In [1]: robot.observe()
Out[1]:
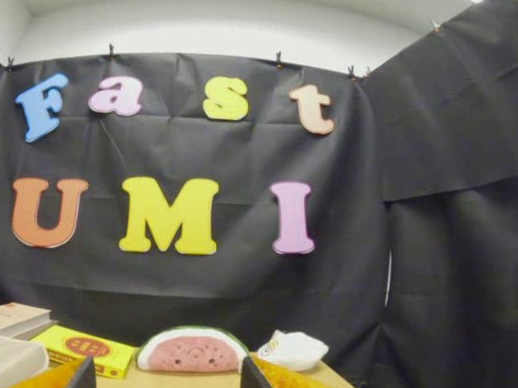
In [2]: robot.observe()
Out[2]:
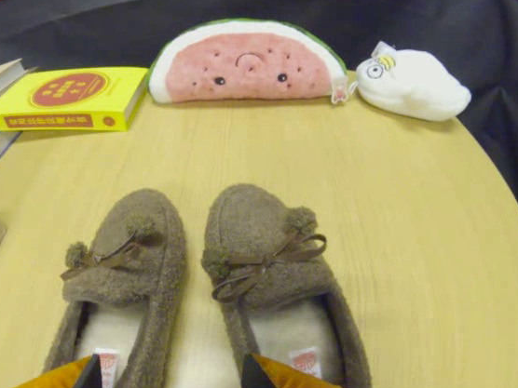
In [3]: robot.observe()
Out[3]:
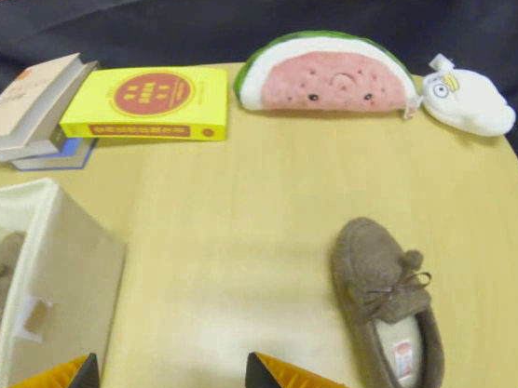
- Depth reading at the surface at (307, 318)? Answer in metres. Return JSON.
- {"answer_m": 0.309}
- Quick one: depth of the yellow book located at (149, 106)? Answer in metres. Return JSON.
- {"answer_m": 0.438}
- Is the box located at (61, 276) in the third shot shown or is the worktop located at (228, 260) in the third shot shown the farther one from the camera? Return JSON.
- {"answer": "worktop"}
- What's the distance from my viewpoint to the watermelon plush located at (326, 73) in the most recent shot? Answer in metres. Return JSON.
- {"answer_m": 0.416}
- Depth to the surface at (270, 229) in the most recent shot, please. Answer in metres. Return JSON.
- {"answer_m": 0.375}
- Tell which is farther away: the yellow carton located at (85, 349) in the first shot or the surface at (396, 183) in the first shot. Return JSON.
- {"answer": "surface at (396, 183) in the first shot"}
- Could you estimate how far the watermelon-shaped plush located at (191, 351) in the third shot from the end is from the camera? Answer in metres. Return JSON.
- {"answer_m": 0.643}
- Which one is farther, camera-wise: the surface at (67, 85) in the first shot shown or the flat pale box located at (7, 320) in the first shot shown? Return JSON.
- {"answer": "surface at (67, 85) in the first shot shown"}
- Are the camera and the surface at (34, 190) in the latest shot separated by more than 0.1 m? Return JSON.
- {"answer": true}
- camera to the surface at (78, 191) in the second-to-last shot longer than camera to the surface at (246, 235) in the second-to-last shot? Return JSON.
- {"answer": true}
